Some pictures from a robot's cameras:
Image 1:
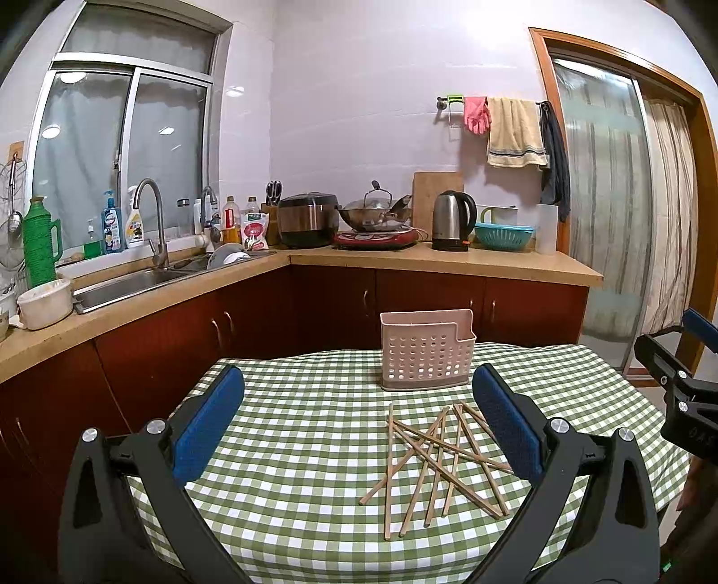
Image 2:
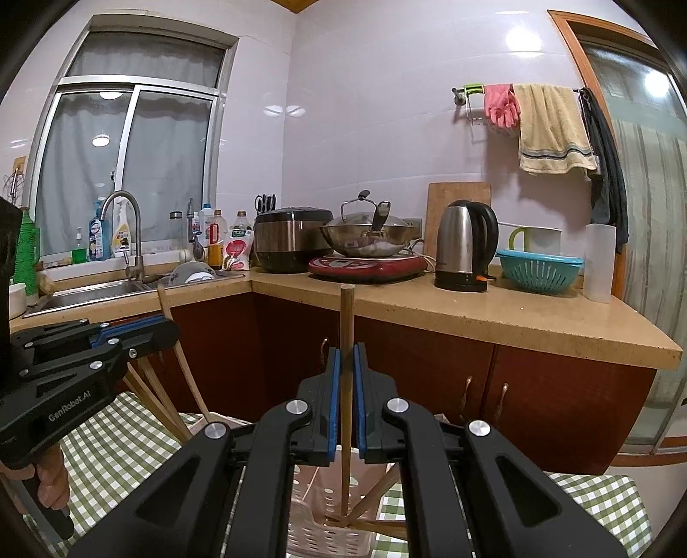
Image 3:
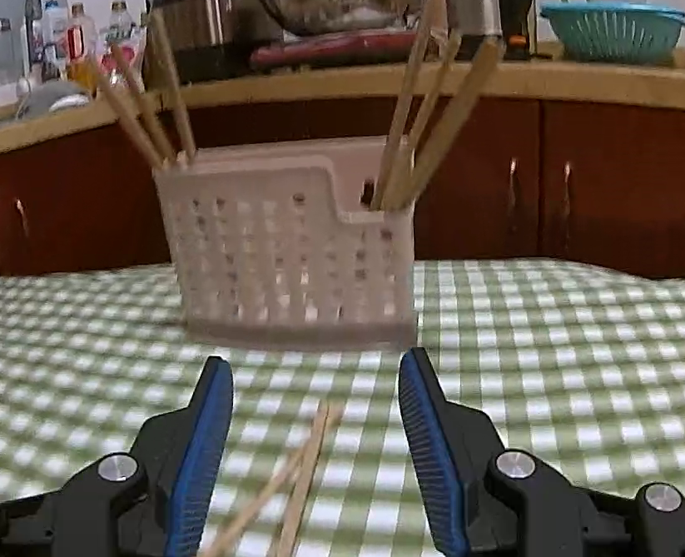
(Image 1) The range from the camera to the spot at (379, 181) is 55.5 in.
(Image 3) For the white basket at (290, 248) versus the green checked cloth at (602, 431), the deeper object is the white basket.
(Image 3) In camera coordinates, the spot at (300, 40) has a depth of 35.5 in.
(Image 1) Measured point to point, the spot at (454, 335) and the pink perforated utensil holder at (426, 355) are 2.5 in apart.
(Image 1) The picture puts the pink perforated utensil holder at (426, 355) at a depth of 19.6 in.
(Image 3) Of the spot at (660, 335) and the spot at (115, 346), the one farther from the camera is the spot at (115, 346).
